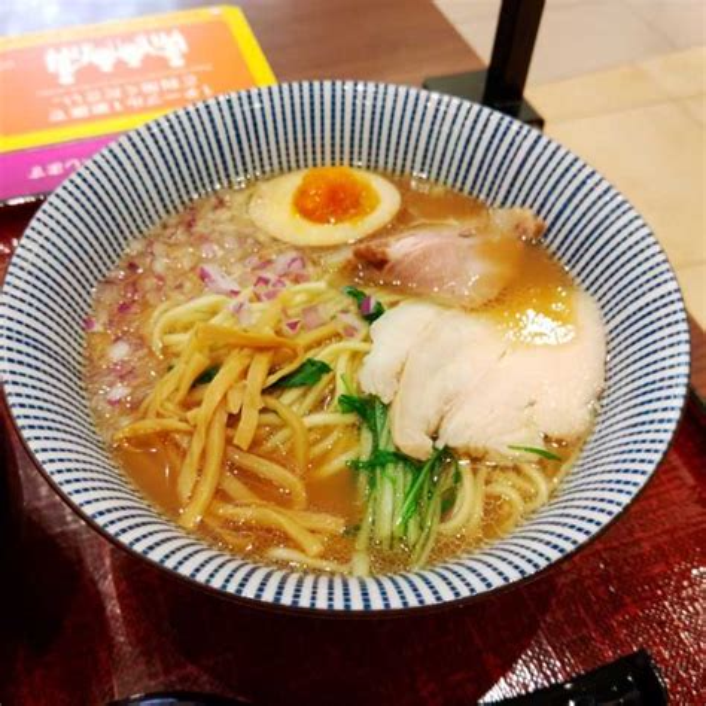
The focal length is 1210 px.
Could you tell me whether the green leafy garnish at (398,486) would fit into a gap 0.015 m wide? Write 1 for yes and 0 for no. 0
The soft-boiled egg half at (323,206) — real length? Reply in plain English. It's 0.055 m long.
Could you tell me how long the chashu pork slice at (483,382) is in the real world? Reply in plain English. Maybe 0.075 m.
